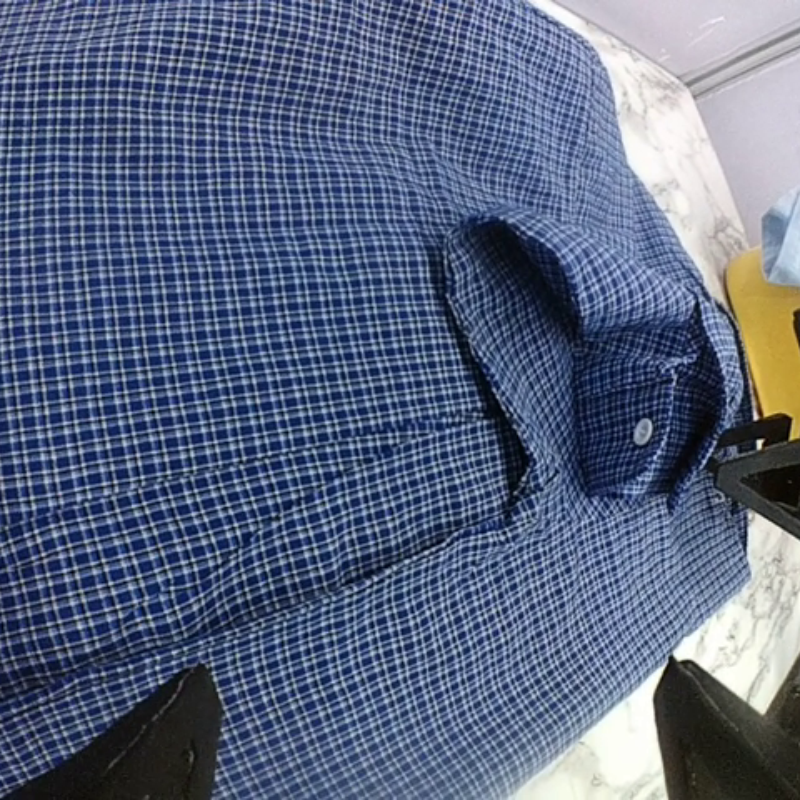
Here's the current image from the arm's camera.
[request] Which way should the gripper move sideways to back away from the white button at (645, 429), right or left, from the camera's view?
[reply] left
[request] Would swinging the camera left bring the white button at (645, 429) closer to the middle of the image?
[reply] no
